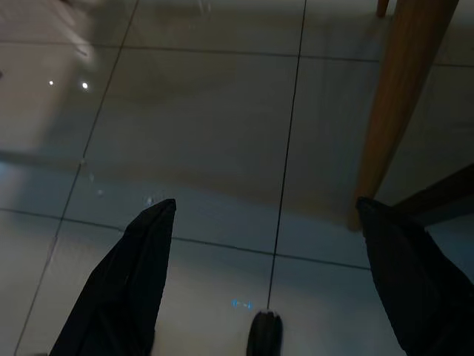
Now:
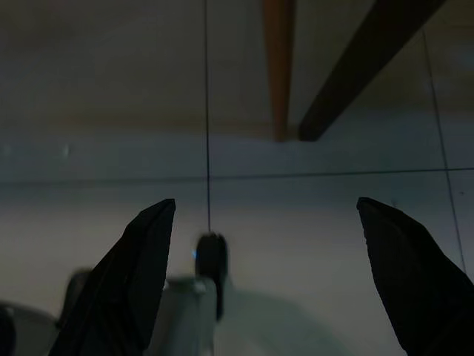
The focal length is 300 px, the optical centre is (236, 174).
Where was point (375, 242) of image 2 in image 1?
on the gripper
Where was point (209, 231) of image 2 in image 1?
[268, 309]
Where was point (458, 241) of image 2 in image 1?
out of view
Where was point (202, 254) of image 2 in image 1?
[258, 333]
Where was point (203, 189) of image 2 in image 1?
[267, 265]
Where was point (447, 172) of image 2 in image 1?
out of view
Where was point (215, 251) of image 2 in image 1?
[271, 333]
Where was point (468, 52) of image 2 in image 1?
out of view
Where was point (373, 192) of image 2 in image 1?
hidden
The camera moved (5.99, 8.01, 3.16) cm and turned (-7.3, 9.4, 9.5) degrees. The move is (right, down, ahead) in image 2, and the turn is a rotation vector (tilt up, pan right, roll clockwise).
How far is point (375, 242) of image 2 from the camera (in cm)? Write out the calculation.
Same point in image 1: it moves with the camera, so can't triangulate
Estimated depth ≈ 9.6 cm
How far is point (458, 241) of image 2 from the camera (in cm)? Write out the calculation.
Same point in image 1: out of view, so can't triangulate
Estimated depth ≈ 64.4 cm
